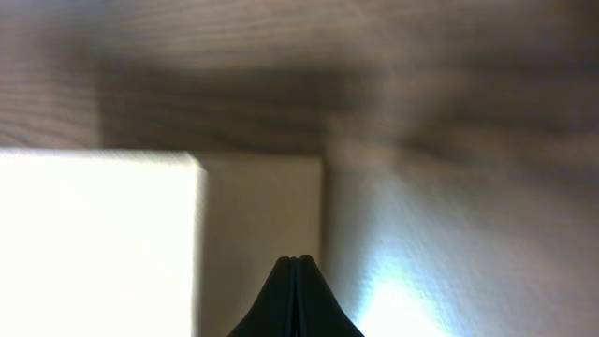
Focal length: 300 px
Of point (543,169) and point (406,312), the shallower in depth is point (543,169).
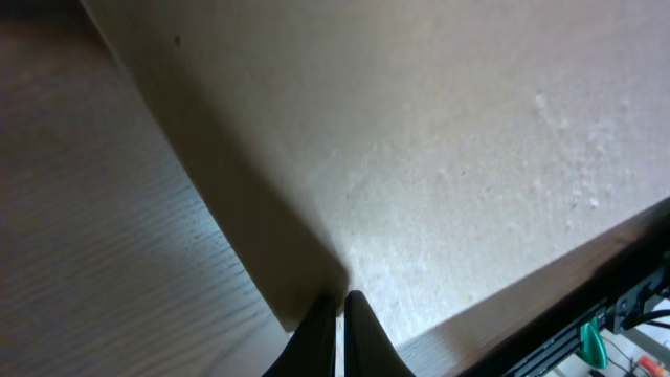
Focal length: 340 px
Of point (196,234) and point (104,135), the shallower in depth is point (104,135).
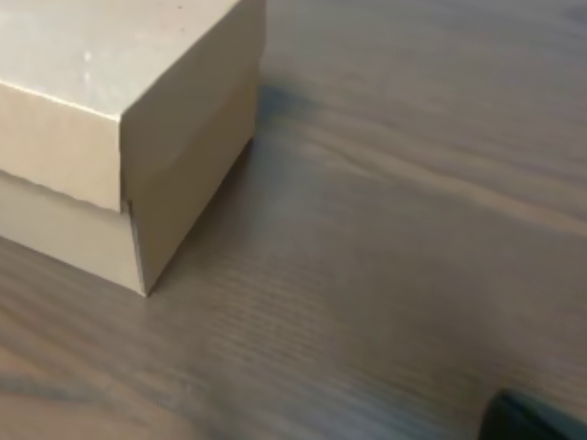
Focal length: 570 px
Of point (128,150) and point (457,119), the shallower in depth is point (128,150).
